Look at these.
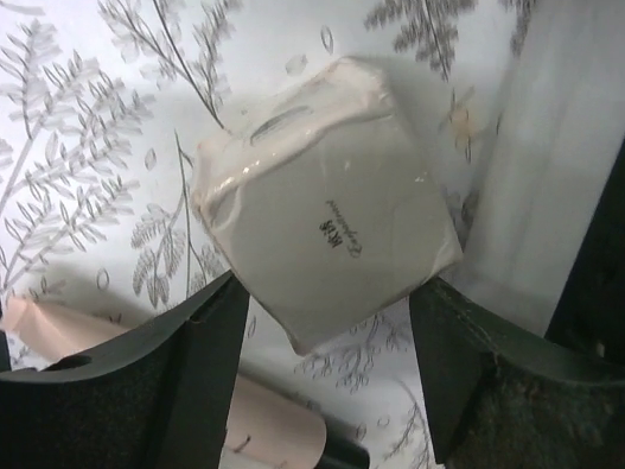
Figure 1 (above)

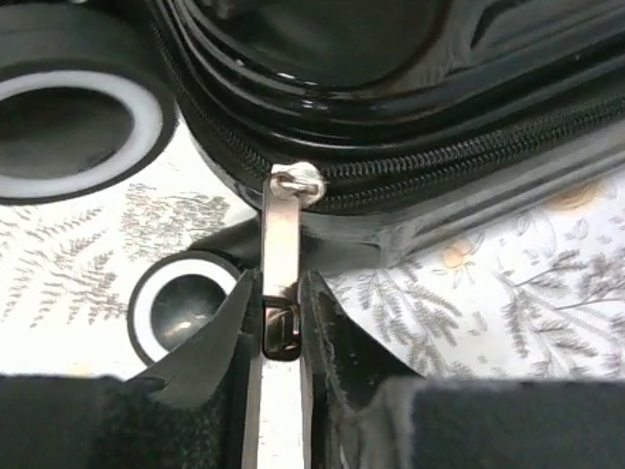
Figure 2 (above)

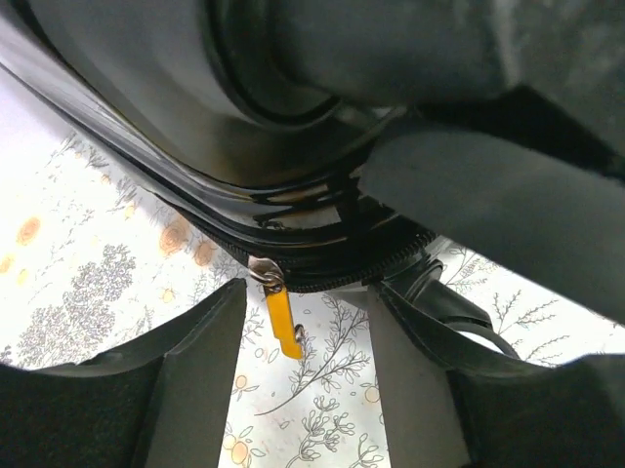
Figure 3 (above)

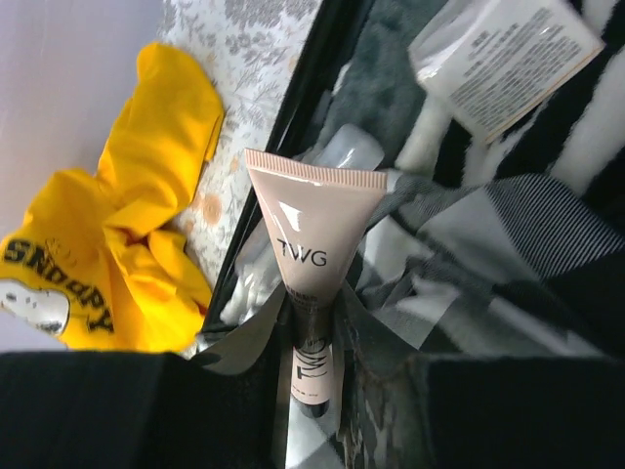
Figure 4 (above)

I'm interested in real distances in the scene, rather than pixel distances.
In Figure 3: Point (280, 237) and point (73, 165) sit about 40.3 centimeters from each other.
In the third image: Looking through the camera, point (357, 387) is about 22.9 centimeters away.
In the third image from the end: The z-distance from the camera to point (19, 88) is 9.2 centimeters.
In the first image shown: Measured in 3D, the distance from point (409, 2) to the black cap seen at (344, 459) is 17.7 centimeters.
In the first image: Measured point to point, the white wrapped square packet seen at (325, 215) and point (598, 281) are 6.4 centimeters apart.
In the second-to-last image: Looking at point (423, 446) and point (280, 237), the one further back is point (280, 237).
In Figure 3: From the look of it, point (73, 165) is 42.5 centimeters from the camera.
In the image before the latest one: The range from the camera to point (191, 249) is 31.8 centimeters.
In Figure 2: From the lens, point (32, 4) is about 8.9 centimeters away.
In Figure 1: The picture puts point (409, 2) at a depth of 14.1 centimeters.
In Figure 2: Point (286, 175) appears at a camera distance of 15.3 centimeters.
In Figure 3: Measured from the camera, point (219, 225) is 13.5 centimeters away.
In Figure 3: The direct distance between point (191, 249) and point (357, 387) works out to 17.4 centimeters.
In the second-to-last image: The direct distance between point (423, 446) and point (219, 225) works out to 9.2 centimeters.
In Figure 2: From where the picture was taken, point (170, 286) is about 23.4 centimeters away.
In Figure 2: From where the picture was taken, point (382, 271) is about 27.8 centimeters away.
